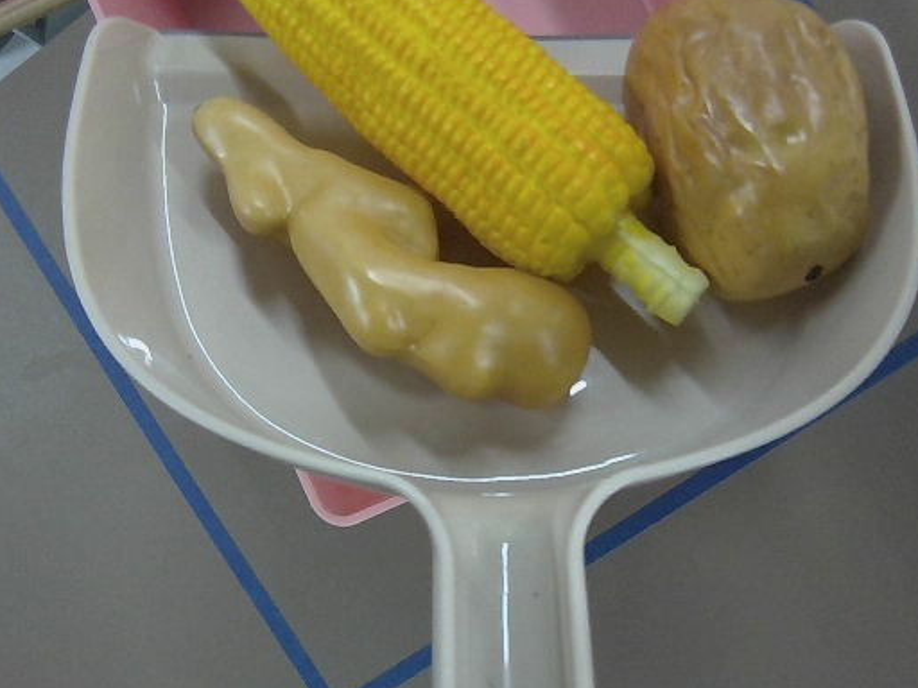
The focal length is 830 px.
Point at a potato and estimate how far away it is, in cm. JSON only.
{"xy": [741, 83], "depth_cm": 17.8}
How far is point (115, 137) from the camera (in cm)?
20.5
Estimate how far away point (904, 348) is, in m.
0.400
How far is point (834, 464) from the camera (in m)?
0.405
